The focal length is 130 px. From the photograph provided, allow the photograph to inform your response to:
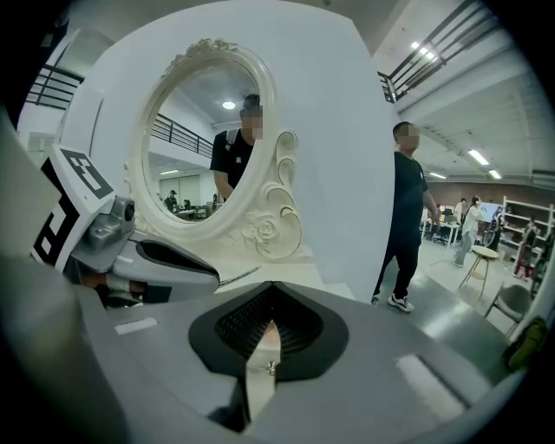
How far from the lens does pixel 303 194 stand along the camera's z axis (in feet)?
1.105

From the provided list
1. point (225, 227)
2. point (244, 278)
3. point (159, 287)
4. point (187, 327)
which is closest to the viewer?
point (187, 327)

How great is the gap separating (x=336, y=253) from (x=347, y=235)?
0.210ft

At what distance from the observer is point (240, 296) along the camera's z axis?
2.95 inches

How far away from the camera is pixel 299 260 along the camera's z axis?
324 mm

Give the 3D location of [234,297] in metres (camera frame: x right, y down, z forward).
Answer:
(-0.026, 0.048, 0.073)

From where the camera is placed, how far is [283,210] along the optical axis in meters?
0.306

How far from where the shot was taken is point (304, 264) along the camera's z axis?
326 millimetres

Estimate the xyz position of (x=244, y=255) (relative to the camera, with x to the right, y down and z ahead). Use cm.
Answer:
(-8.4, 9.6, 33.8)

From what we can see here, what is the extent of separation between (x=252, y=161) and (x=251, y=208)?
0.356 ft

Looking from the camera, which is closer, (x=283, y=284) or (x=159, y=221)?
(x=283, y=284)

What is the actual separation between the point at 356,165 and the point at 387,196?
148 mm

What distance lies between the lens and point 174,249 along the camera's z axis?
5.09 inches

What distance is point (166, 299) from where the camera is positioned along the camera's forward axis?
0.272ft

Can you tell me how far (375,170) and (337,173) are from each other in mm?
136

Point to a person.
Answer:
[408,217]

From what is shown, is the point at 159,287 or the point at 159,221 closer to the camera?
the point at 159,287

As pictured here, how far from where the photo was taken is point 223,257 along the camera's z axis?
345mm
